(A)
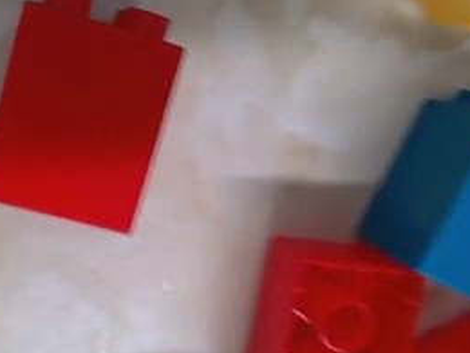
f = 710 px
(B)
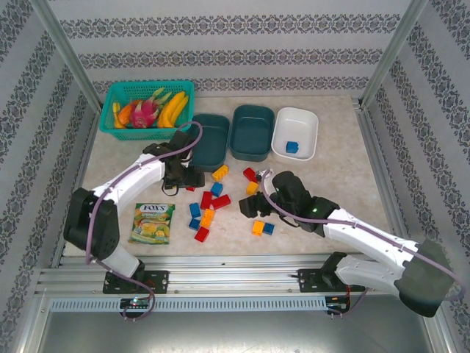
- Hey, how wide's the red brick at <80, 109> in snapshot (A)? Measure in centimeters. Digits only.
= 3.1
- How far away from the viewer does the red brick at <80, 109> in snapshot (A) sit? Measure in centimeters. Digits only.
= 13.5
